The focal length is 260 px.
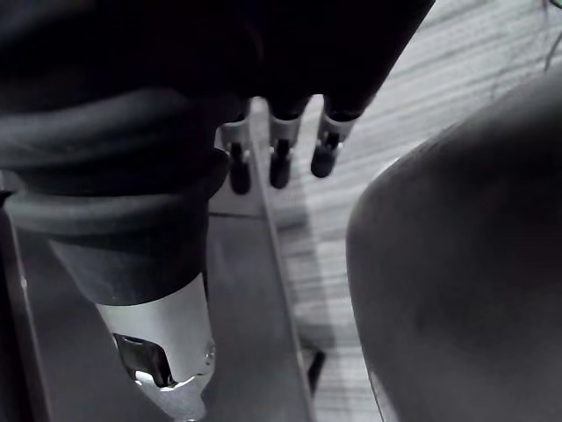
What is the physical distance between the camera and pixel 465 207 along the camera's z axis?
102 mm

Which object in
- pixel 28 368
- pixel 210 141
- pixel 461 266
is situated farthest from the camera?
pixel 28 368

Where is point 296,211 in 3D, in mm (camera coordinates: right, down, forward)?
(55, -23, 616)

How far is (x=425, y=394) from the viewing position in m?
0.110

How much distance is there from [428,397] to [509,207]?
0.268 ft

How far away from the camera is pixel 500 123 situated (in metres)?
0.093

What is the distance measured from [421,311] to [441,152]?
69 millimetres

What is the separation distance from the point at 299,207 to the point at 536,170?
0.531 m

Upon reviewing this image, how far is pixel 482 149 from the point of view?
98 millimetres

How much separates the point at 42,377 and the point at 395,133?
583 millimetres

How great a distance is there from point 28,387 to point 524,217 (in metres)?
0.214

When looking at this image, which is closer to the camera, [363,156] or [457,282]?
[457,282]

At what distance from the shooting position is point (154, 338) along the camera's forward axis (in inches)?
2.53

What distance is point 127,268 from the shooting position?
0.056m

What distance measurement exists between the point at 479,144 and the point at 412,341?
0.086 m

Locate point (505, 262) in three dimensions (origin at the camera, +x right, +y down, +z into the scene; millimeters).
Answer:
(77, 14, 87)

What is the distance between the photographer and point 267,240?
15.98 inches

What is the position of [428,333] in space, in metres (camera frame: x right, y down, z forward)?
(0.066, 0.047, 0.111)

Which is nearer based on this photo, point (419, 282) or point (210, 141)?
point (210, 141)

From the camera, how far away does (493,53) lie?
0.442 meters

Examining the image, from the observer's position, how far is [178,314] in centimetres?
6.7

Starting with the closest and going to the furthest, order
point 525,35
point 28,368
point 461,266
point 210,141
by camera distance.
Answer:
1. point 210,141
2. point 461,266
3. point 28,368
4. point 525,35

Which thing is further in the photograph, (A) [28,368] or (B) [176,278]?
(A) [28,368]
